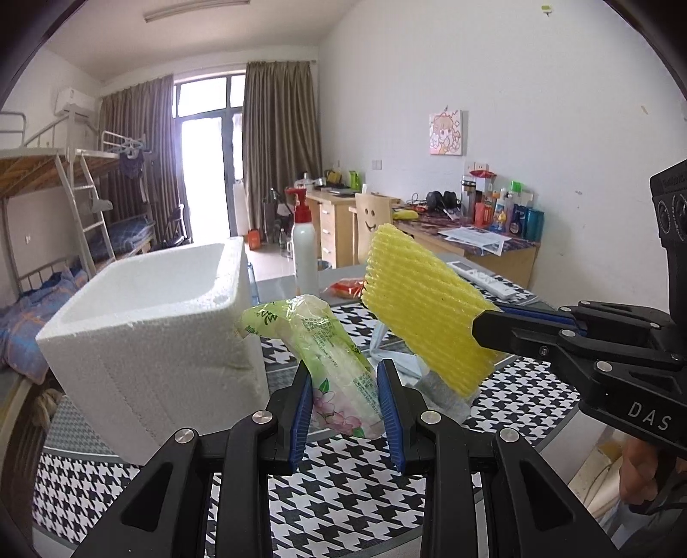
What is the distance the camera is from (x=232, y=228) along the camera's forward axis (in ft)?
11.901

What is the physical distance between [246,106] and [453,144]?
301.5 cm

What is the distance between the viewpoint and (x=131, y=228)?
7.888ft

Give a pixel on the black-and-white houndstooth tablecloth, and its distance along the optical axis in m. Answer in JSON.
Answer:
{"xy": [344, 494], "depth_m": 0.179}

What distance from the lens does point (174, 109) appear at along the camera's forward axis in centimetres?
243.3

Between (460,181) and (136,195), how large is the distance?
151.52 inches

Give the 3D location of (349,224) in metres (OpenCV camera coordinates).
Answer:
(0.027, -0.556, 1.920)

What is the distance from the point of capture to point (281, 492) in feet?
0.580

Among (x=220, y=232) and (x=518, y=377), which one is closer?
(x=518, y=377)

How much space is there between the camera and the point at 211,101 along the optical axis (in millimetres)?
2658

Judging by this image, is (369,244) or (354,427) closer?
(354,427)

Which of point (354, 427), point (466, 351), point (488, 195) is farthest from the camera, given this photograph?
point (488, 195)

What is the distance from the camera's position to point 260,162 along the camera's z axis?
320.2 centimetres

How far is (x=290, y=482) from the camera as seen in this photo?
18.7 centimetres

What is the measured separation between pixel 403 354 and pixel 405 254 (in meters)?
0.204

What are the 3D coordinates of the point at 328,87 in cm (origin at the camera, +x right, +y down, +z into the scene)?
(-22.8, -282.6, 269.7)

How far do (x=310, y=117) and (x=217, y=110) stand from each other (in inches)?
55.53

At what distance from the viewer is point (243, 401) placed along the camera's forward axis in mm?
169

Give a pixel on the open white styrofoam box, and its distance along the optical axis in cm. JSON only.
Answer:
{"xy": [159, 326], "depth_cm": 12.3}
